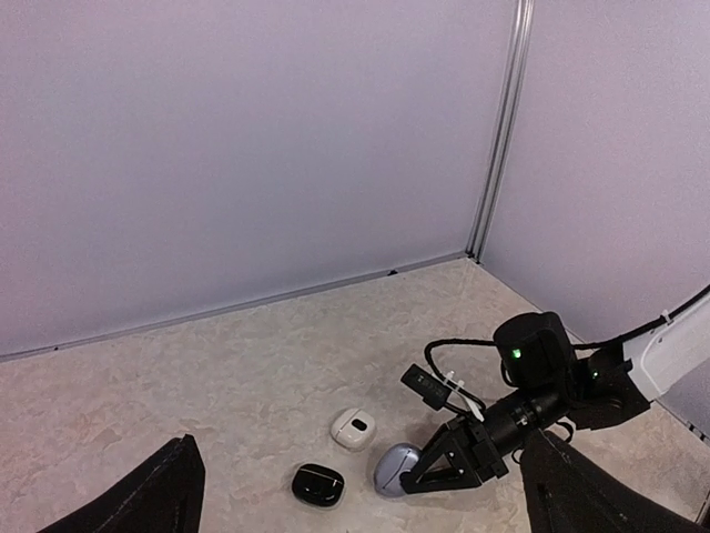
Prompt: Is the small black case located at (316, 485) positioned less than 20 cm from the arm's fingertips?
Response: no

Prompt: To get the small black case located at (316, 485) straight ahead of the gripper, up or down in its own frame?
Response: down

